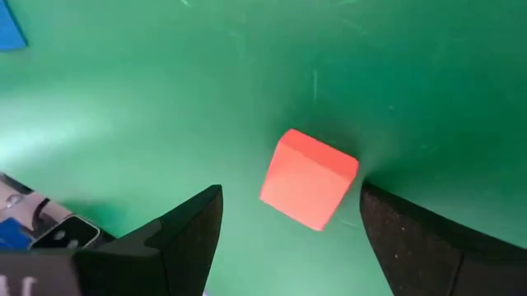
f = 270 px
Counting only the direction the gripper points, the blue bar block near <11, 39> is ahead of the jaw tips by 6.6 cm.
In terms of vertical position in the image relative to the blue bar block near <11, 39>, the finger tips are further down.
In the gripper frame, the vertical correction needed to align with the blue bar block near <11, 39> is 6.1 cm up.
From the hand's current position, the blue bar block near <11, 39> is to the left.
